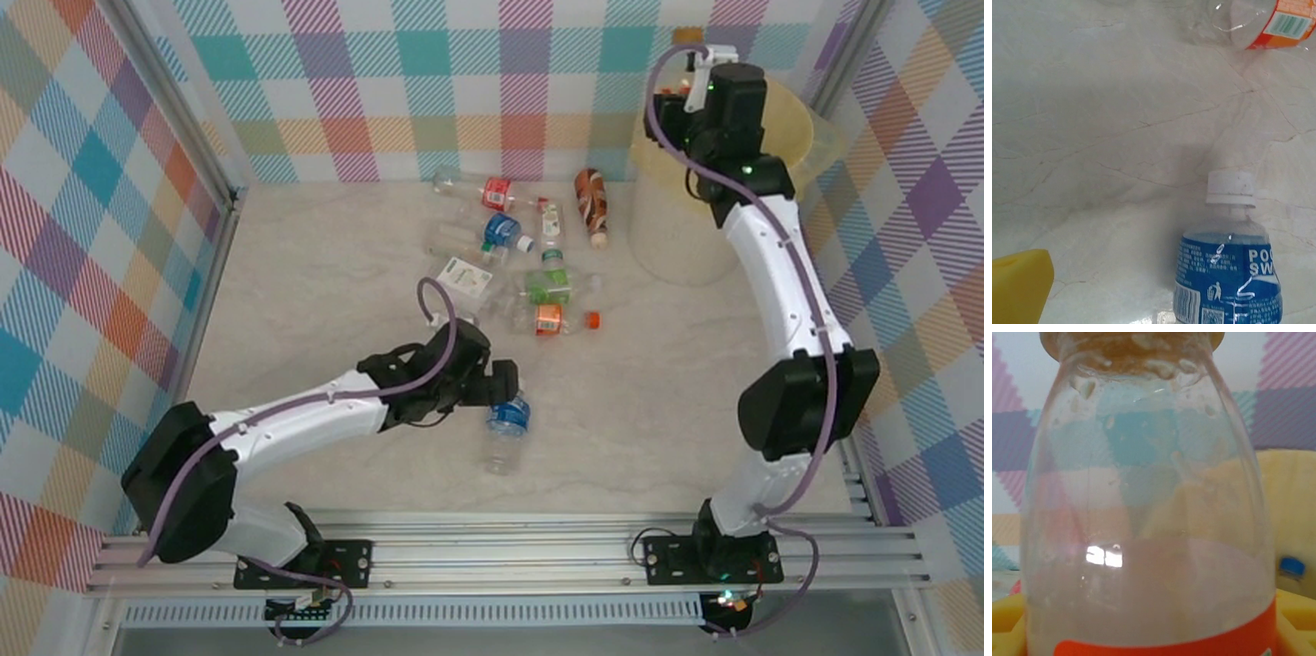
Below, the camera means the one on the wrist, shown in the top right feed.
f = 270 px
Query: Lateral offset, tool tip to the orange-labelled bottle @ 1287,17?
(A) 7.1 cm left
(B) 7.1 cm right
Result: (B)
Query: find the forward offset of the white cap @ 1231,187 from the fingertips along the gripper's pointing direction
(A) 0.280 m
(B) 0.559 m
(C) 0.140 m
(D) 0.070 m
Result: (D)
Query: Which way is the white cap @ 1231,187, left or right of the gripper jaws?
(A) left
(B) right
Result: (B)
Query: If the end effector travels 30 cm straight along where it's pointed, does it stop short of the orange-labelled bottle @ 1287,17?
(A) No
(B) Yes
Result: (A)
